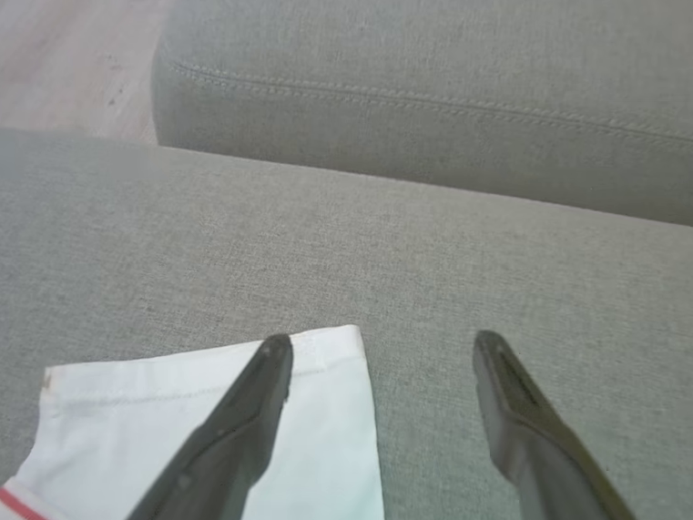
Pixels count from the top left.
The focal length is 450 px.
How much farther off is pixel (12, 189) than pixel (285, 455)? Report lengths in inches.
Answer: I'd say 3.9 in.
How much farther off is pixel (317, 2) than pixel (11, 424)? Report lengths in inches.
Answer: I'd say 7.2 in.
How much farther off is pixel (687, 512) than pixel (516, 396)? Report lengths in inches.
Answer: I'd say 2.6 in.
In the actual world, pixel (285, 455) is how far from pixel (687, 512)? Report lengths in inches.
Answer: Around 5.9 in.
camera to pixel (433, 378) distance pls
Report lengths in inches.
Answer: Estimated at 7.1 in.
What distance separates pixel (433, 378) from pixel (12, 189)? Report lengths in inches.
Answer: roughly 10.0 in
